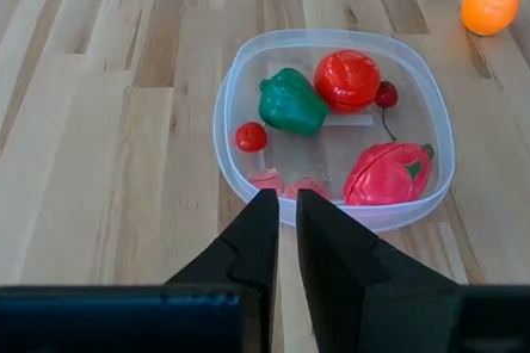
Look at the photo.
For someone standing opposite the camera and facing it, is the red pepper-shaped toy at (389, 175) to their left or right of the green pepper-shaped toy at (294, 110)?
left
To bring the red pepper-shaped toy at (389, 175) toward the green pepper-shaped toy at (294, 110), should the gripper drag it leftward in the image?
yes
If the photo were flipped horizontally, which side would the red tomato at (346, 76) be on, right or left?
left
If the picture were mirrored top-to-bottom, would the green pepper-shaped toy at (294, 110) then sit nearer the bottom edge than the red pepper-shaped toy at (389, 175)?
yes
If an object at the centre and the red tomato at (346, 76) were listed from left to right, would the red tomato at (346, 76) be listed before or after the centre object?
after
